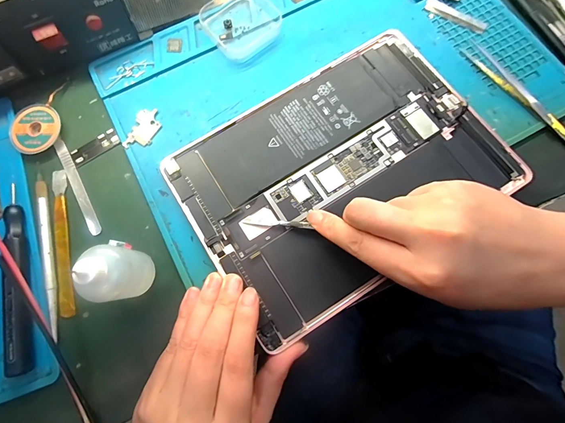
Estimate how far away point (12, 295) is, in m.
0.23
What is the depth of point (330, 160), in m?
0.25
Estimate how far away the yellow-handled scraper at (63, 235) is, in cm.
25.6
